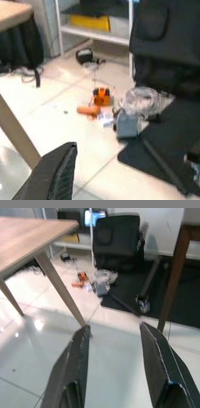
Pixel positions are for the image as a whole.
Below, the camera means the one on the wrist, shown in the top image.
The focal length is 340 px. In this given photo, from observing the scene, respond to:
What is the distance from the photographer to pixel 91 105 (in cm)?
157.8

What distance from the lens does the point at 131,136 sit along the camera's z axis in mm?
1313

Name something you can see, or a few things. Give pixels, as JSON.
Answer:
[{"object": "black chair", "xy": [175, 36]}]

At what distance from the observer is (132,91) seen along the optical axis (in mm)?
1571

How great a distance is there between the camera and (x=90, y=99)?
5.364 feet

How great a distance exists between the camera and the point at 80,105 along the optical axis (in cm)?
159.1

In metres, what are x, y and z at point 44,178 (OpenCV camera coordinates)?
(-0.014, 0.020, 0.087)

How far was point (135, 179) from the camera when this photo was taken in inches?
44.54

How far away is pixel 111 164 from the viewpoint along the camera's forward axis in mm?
1212

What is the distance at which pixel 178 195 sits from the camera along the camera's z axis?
1045 mm

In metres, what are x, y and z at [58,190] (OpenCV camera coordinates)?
(-0.010, 0.023, 0.086)
